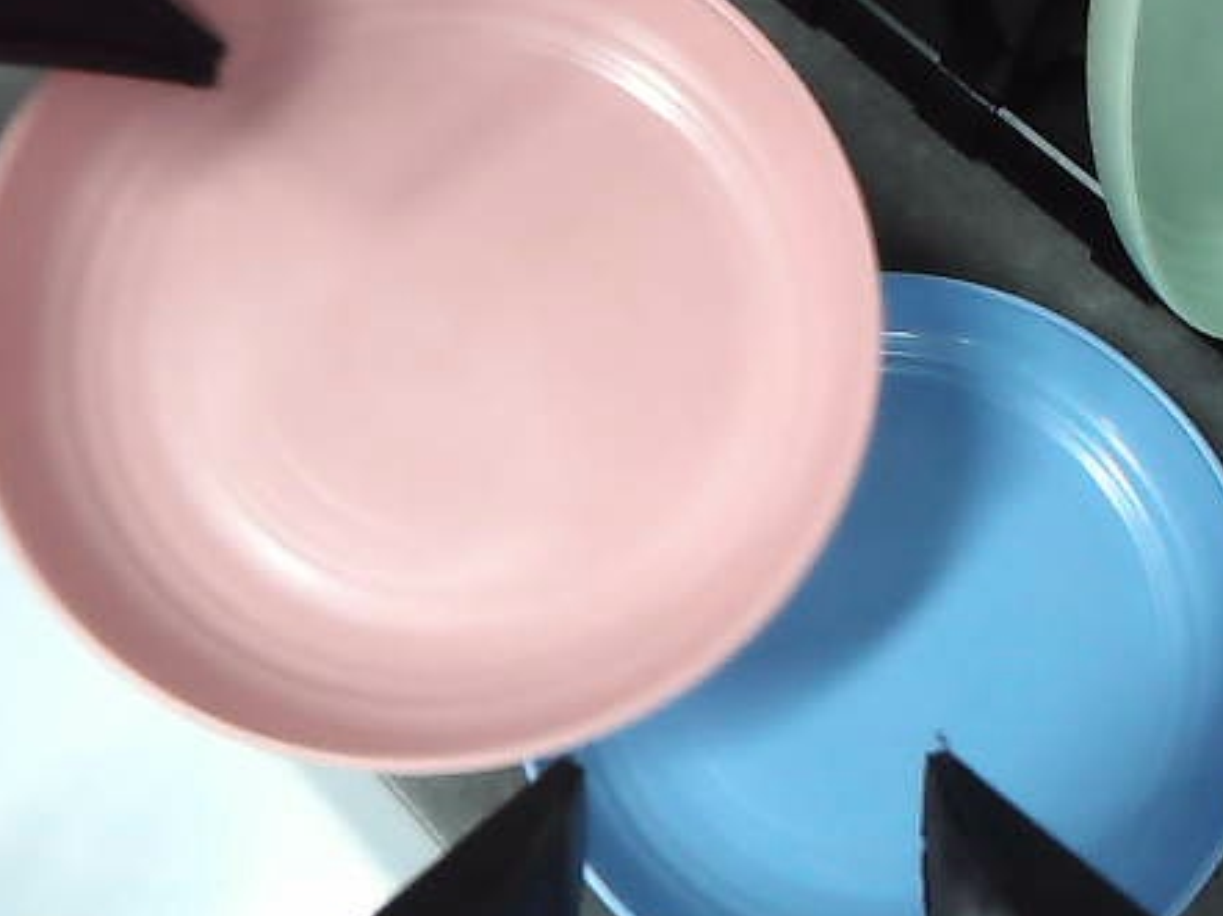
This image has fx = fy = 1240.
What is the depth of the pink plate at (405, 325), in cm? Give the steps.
Real span ~ 18.5 cm
Edge pixels: (90, 633), (759, 37)
Apparent span = sqrt((759 - 90)**2 + (633 - 37)**2) = 896 px
Distance = focal length * real span / apparent span = 1240 * 18.5 / 896 = 25.6 cm
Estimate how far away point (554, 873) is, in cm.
10.6
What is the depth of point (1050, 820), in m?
0.327
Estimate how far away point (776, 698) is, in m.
0.338
